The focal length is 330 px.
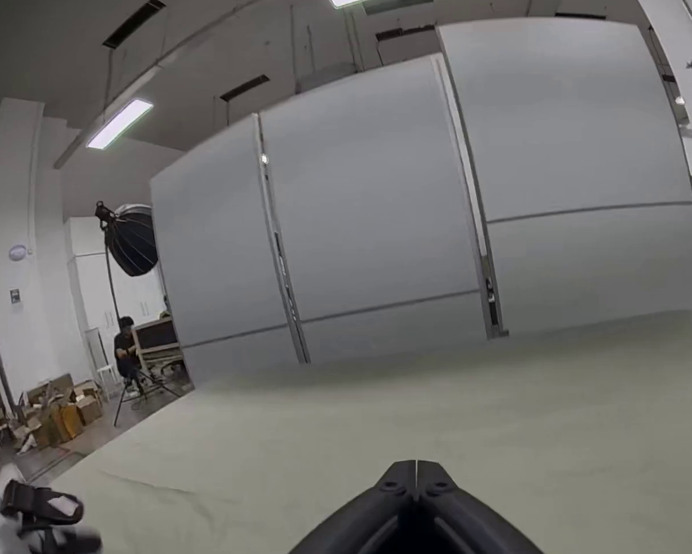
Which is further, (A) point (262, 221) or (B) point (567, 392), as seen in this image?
(A) point (262, 221)

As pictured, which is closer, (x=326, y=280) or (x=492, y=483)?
(x=492, y=483)

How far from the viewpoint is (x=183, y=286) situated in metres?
2.03

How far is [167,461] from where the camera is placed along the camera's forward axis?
2.197 ft

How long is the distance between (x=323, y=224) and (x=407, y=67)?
929mm

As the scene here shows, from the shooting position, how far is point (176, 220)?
2.02 m

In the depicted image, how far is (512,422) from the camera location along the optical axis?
497 mm

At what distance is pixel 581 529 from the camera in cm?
22.4

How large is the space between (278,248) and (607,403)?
1630 mm

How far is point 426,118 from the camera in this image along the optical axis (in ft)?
4.80

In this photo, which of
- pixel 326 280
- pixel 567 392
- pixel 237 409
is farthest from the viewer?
pixel 326 280

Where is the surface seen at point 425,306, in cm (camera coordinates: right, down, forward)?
(37.8, 13.9, 153.1)

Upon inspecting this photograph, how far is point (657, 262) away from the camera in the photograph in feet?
3.58

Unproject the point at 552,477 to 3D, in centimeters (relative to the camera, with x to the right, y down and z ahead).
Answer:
(28.0, 27.5, 32.8)

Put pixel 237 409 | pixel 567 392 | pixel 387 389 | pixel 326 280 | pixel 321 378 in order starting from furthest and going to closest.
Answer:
pixel 326 280
pixel 321 378
pixel 237 409
pixel 387 389
pixel 567 392

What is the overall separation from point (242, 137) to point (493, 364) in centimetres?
178.2

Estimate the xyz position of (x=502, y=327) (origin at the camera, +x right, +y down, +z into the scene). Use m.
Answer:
(0.728, 0.226, 1.389)

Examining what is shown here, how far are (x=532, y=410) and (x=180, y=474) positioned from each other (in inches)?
30.56

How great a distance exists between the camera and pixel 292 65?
6.25 m

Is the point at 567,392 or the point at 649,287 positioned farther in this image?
the point at 649,287

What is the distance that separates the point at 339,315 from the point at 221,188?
3.428ft

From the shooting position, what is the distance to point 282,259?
5.817ft

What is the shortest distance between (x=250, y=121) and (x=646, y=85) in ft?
7.18
